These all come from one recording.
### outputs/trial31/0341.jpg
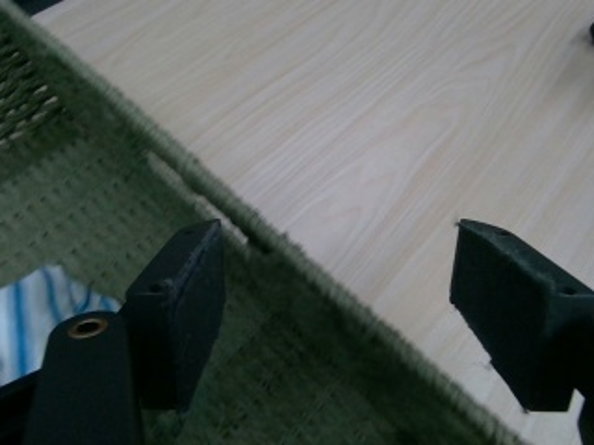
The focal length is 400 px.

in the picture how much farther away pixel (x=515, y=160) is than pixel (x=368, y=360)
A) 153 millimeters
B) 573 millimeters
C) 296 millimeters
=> A
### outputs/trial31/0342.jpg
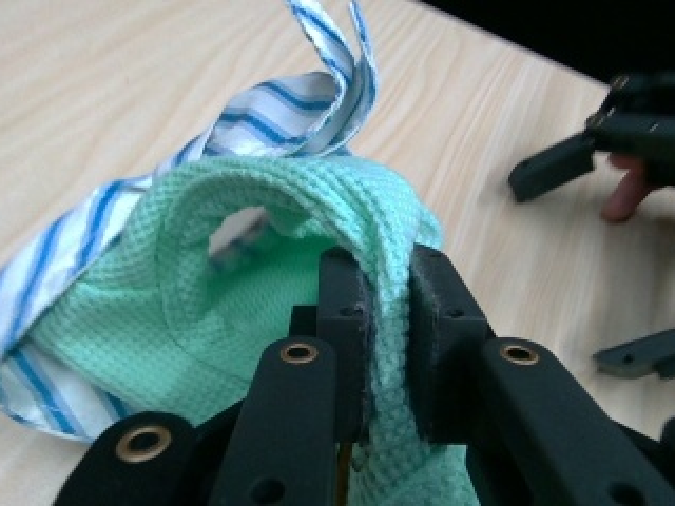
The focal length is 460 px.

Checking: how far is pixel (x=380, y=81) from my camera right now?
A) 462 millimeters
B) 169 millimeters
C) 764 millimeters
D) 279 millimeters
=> D
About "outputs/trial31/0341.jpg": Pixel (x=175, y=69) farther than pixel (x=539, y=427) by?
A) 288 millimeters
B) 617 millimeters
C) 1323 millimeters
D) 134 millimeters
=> D
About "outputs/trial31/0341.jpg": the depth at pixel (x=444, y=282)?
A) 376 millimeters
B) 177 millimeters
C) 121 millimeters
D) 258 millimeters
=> D
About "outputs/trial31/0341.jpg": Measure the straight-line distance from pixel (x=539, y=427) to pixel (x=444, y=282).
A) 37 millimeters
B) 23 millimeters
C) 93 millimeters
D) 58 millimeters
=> C
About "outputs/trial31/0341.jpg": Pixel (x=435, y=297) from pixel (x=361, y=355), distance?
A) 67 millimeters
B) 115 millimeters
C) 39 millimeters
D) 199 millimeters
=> B
